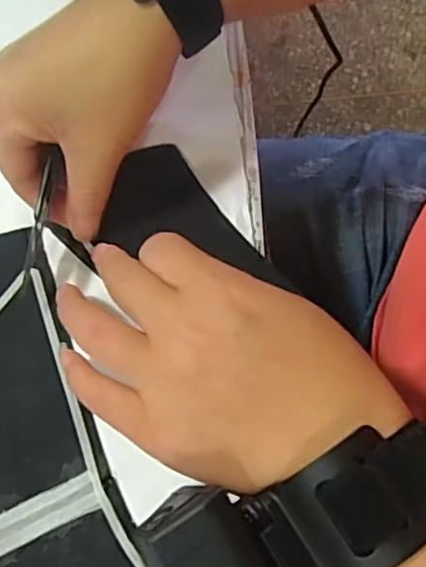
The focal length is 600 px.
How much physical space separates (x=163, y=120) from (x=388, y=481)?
201 millimetres

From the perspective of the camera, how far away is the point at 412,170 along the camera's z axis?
1.425 feet

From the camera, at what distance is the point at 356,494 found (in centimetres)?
19.8

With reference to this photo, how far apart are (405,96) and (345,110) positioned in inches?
4.34

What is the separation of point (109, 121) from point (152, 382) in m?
0.110

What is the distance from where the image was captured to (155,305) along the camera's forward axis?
237 mm

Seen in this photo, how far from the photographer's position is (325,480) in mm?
200

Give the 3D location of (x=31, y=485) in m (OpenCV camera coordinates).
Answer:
(-0.081, 0.088, 0.273)

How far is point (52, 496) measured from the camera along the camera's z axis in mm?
273

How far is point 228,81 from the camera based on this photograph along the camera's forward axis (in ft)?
1.051

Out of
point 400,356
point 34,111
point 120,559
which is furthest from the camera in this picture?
point 400,356

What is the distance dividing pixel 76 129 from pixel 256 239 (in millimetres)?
108

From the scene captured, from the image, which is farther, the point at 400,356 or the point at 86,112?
the point at 400,356

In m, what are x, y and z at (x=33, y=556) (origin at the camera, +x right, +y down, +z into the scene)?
(-0.078, 0.115, 0.268)

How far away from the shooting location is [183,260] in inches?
9.63

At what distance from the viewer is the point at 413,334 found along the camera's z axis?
37.2 centimetres

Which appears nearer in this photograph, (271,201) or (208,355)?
(208,355)

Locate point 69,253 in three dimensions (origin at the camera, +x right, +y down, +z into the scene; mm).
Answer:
(-73, -16, 298)

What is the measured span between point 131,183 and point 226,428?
14.1 centimetres

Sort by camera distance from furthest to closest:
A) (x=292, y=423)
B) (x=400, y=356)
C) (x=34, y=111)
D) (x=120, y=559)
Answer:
(x=400, y=356), (x=120, y=559), (x=34, y=111), (x=292, y=423)

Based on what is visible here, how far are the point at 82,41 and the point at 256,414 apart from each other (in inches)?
6.28

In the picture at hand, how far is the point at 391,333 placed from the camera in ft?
1.289

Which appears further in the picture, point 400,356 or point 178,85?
point 400,356
